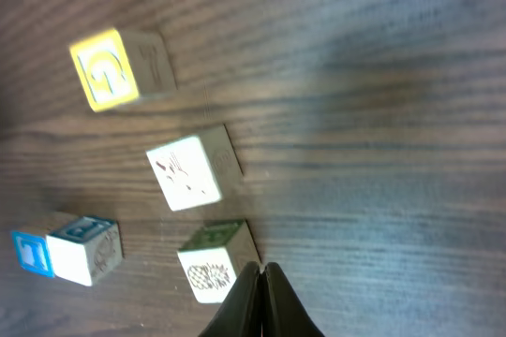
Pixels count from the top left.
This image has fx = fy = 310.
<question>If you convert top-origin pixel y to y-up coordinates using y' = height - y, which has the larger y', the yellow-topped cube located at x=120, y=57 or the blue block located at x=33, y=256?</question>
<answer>the yellow-topped cube</answer>
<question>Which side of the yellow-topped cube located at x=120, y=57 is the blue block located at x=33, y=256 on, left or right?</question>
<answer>left</answer>
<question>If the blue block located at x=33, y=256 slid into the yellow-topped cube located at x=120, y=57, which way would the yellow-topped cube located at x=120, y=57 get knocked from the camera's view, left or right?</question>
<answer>right</answer>
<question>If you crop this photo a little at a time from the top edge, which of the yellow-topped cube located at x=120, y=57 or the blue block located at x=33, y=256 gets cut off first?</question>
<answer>the yellow-topped cube</answer>
